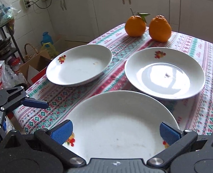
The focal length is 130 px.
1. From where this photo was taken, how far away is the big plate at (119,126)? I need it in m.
Along the camera's viewing axis, the big plate at (119,126) is 0.220 m out.
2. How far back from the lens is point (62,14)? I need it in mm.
The distance from the camera to point (62,14) is 1507 mm.
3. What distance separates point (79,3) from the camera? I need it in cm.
In this image, the depth of point (79,3) is roughly 125.8 cm.
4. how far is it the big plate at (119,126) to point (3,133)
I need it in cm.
The real-world distance between the big plate at (119,126) and point (3,133) is approximately 19.1 cm.
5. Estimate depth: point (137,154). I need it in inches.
The z-distance from the camera to point (137,154) is 7.0 in.
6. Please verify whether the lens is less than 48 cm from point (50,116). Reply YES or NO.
YES
